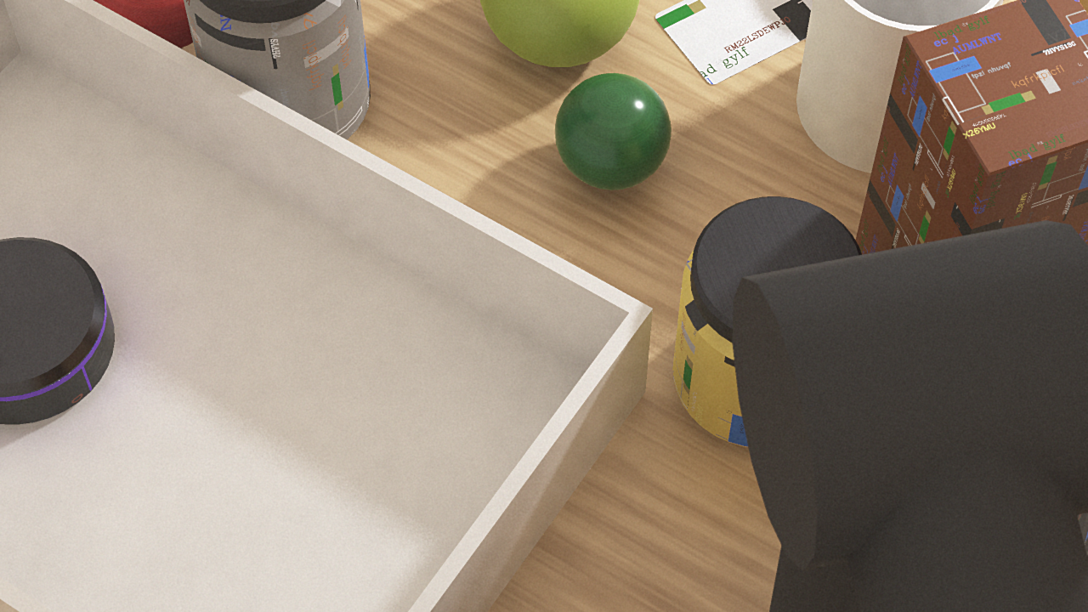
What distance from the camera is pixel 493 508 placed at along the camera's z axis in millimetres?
866

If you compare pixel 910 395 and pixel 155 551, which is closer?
pixel 910 395

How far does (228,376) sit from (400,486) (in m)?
0.100

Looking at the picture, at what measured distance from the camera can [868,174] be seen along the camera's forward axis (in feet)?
3.426

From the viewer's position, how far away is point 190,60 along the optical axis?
986 mm

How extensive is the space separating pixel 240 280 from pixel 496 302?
5.00 inches

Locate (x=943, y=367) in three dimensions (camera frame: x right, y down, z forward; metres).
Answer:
(0.081, 0.012, 0.425)

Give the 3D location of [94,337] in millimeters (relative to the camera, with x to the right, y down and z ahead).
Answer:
(-204, 14, 954)

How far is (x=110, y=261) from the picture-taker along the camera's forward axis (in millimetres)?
1013

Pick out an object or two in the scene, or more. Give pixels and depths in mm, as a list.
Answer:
- card (733, 32): 1090 mm

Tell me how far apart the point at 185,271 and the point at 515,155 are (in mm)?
173

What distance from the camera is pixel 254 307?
1000 mm

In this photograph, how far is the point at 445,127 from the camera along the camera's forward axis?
105.9 centimetres

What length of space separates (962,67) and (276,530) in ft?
1.185

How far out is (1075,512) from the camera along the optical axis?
1.436ft

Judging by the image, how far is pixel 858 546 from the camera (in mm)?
437

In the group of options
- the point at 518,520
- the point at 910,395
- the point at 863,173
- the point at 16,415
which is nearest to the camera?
the point at 910,395

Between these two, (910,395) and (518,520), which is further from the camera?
(518,520)
